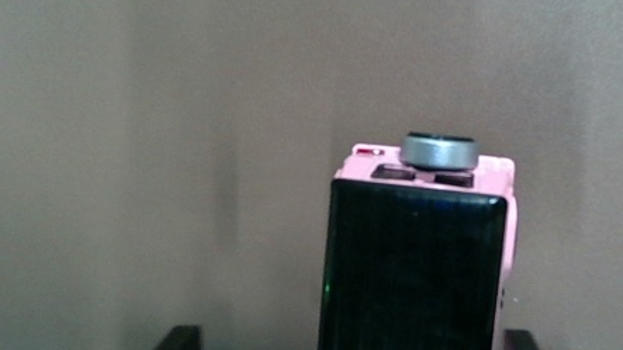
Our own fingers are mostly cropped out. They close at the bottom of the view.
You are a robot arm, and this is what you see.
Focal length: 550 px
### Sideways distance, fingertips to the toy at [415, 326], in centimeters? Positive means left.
-1.5

